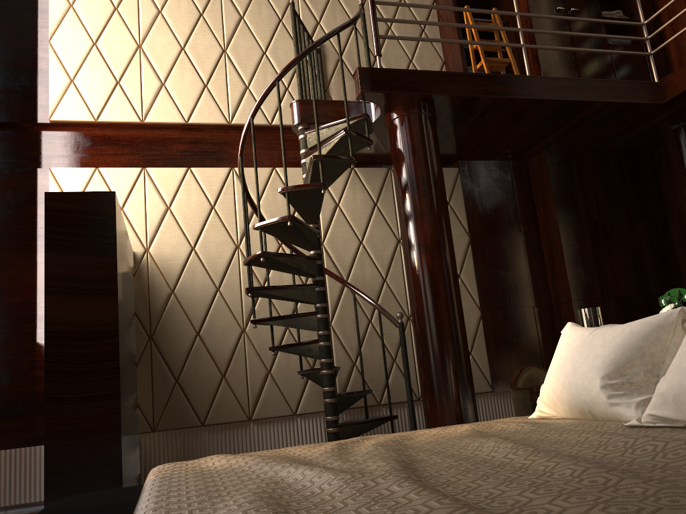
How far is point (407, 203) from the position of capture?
141 inches

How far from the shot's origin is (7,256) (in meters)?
3.77

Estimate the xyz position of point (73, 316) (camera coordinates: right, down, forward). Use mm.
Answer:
(-1195, 263, 2634)

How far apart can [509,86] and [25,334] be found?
3417 mm

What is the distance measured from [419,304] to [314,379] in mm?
812

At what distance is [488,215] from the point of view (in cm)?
473

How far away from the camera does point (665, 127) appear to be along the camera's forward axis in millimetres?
4393

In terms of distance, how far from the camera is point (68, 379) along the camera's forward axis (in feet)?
8.44

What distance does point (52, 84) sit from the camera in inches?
160

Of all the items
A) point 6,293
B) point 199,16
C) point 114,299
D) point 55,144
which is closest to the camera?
point 114,299

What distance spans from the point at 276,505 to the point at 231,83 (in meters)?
3.95

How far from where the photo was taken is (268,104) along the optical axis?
4.45m

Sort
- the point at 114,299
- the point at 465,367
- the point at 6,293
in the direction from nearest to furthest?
the point at 114,299
the point at 465,367
the point at 6,293

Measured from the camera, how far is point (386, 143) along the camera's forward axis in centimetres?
427

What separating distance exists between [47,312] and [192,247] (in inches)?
59.7

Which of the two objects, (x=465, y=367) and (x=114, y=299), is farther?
(x=465, y=367)

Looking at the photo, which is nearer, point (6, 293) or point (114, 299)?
point (114, 299)

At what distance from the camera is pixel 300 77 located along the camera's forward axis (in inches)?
155

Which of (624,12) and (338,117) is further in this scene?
(624,12)

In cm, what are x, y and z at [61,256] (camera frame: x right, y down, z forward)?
(-127, 0, 268)

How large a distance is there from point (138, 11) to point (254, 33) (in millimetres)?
853

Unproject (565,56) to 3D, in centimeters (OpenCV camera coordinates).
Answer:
(178, -160, 475)

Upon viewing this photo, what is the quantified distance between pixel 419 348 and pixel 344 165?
3.80ft
